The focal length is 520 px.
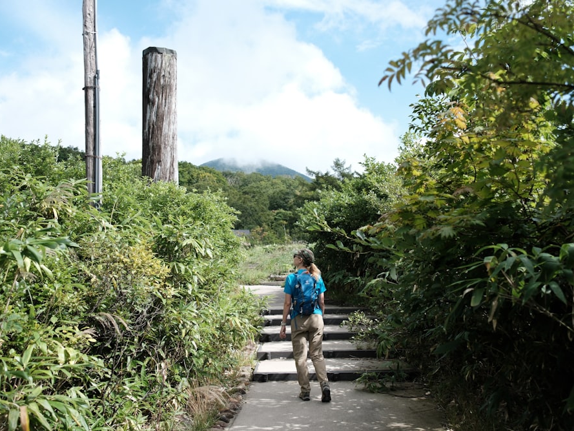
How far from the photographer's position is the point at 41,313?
3.23 meters

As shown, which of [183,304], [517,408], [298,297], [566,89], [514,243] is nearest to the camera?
[566,89]

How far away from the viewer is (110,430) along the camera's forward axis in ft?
11.0

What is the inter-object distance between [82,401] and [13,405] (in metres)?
0.44

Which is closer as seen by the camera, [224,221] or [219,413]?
[219,413]

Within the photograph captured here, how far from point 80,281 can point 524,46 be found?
9.93 ft

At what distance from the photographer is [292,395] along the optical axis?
5.82m

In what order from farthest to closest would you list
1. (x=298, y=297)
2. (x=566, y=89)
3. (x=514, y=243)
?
(x=298, y=297), (x=514, y=243), (x=566, y=89)

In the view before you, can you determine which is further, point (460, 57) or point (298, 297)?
point (298, 297)

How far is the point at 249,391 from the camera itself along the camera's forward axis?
592cm

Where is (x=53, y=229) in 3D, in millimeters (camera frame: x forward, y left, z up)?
(3127, 1416, -86)

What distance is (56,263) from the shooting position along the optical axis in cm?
327

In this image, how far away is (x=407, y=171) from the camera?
370 centimetres

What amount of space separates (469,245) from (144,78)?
5874 millimetres

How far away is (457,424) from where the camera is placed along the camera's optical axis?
4.37m

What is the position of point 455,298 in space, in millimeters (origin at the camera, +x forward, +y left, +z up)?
(3363, -1092, -540)

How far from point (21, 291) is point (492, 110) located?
104 inches

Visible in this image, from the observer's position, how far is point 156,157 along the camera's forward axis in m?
7.57

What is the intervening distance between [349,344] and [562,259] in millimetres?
5621

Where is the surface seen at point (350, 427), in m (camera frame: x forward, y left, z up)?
(4.69, -0.57, -1.92)

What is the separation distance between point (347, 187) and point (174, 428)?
25.6 feet

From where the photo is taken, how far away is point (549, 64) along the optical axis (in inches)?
83.6

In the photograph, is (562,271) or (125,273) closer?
(562,271)
